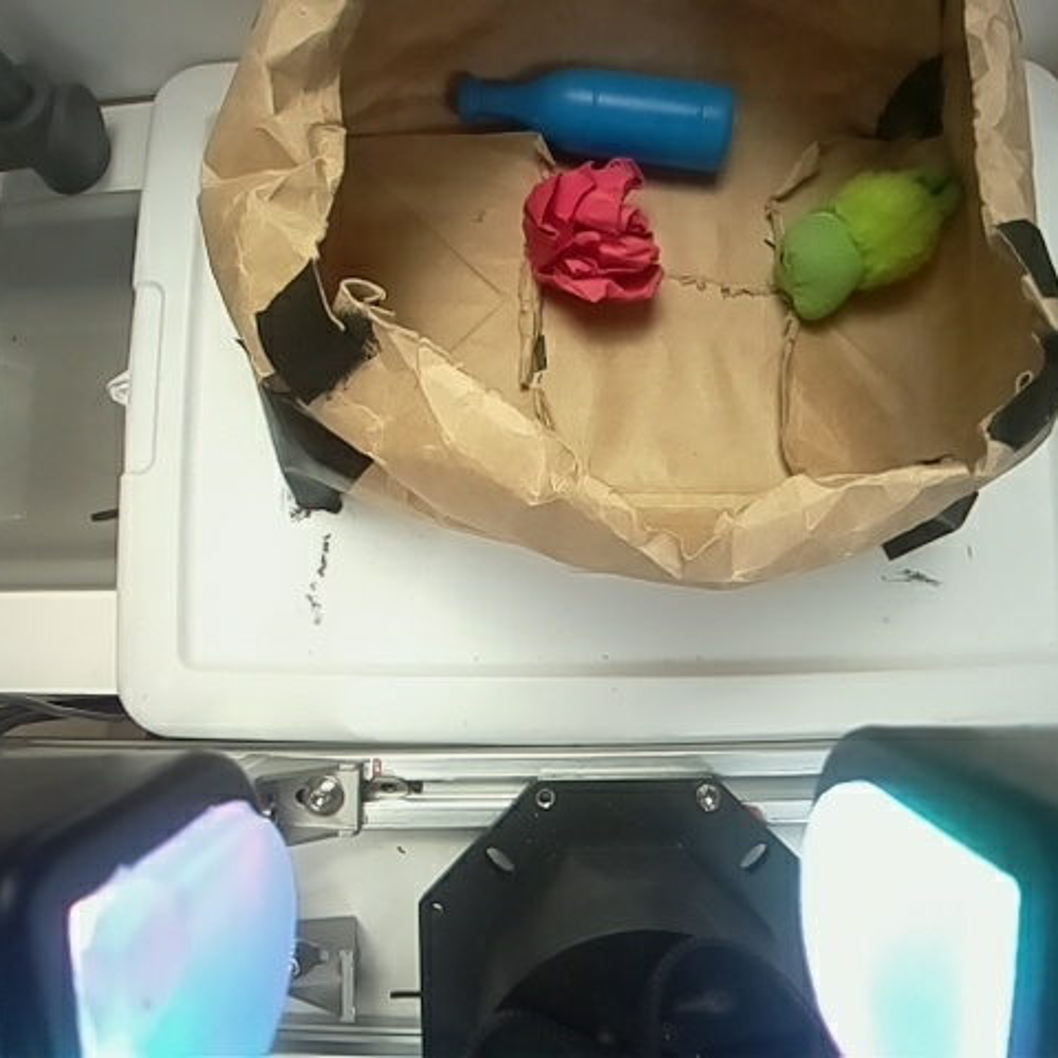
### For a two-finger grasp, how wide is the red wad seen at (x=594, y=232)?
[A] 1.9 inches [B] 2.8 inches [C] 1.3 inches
[A]

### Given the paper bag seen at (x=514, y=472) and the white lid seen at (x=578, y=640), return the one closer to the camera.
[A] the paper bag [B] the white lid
[A]

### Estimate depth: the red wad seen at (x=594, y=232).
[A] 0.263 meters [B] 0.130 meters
[A]

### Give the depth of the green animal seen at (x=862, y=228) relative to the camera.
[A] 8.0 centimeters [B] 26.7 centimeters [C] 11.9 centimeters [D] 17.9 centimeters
[B]

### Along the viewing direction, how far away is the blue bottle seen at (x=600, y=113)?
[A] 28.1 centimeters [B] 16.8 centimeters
[A]

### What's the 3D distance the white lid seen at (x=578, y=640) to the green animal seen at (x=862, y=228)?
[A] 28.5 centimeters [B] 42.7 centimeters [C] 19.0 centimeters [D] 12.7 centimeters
[C]

